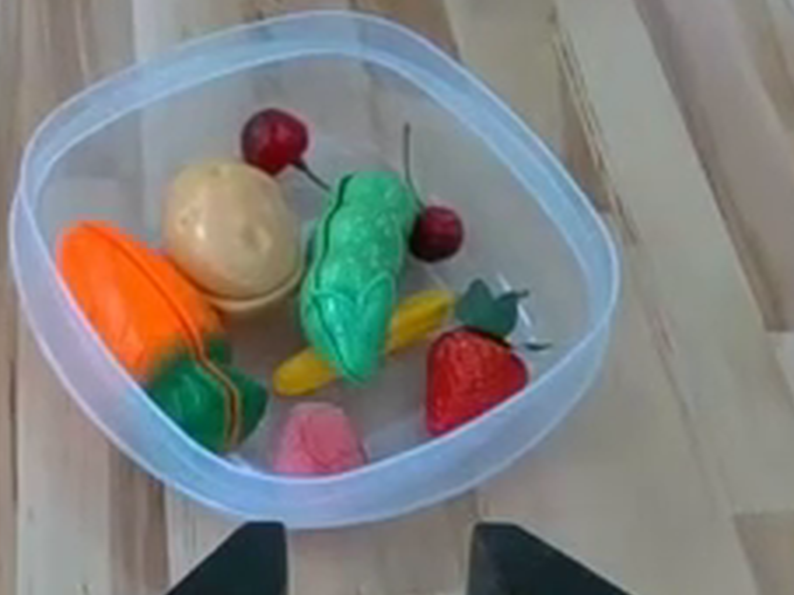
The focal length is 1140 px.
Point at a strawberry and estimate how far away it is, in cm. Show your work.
Pixel: (477, 372)
Edges: (428, 358), (522, 358)
Apparent span = 522 - 428 = 94 px
True span ≈ 3.0 cm
Depth = focal length × true span / apparent span = 1140 × 3.0 / 94 = 36.4 cm
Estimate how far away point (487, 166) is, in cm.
44.3
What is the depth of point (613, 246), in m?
0.433
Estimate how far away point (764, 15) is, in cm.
52.1
